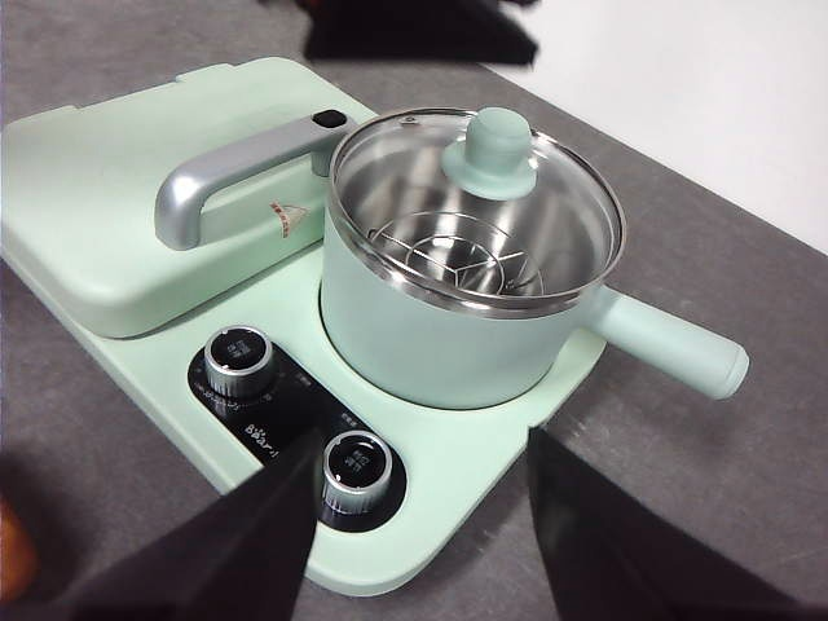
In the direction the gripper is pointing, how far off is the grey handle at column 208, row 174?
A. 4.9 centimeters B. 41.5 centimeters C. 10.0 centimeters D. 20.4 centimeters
D

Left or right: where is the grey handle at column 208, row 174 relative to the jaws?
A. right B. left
B

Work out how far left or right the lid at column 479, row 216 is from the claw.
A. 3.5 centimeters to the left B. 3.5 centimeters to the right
B

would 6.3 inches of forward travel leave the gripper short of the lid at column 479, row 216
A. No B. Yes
B

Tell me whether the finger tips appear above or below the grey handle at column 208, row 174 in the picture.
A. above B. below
B

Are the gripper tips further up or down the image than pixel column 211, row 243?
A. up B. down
B

